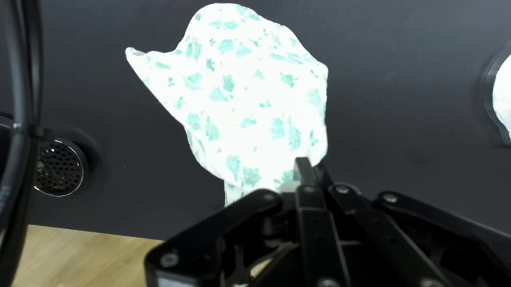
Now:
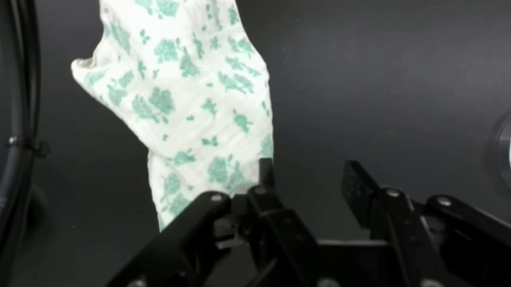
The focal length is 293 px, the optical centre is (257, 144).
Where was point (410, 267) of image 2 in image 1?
on the gripper
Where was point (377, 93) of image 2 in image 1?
[382, 37]
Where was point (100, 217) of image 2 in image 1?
[146, 158]
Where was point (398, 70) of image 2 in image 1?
[402, 14]
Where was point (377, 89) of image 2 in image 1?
[381, 34]
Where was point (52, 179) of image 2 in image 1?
[101, 129]
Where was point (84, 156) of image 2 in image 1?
[125, 108]
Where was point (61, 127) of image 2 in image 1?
[101, 83]
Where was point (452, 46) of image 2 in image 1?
out of view
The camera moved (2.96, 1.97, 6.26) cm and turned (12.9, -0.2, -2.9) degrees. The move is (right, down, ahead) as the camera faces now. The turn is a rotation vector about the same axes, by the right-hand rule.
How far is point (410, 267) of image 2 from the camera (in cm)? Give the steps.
In image 1: it moves with the camera, so can't triangulate
Estimated depth ~ 7.5 cm
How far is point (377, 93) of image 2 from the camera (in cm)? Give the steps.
In image 1: (382, 37)
Lens distortion: small
With the camera's turn undone = (382, 37) rotated by (-12.9, 0.2, 2.9) degrees = (380, 113)
Shift in y = 113 - 93 = 20 px
Pixels from centre = 113 - 144 = -31 px
Depth = (focal length * move down - pixels from centre * move ahead) / shift = (293 * 1.97 - (-31) * 6.26) / 20 = (577.21 - (-194.06)) / 20 = 771.27 / 20 = 38.6 cm
